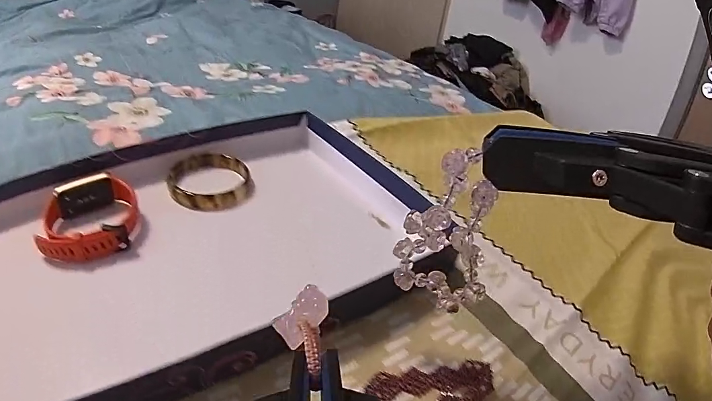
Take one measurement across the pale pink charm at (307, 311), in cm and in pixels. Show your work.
True span ≈ 2.0 cm
Edge pixels: (282, 337), (324, 295)
Span in pixels = √((324 - 282)² + (337 - 295)²) = 59 px
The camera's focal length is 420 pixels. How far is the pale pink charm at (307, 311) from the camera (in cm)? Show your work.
Distance from the camera = focal length · true span / span in pixels = 420 · 2.0 / 59 = 14.2 cm
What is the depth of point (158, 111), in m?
0.542
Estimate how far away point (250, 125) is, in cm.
32.4
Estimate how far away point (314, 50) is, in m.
0.971
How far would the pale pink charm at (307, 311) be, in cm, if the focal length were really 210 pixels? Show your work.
Distance from the camera = focal length · true span / span in pixels = 210 · 2.0 / 59 = 7.1 cm
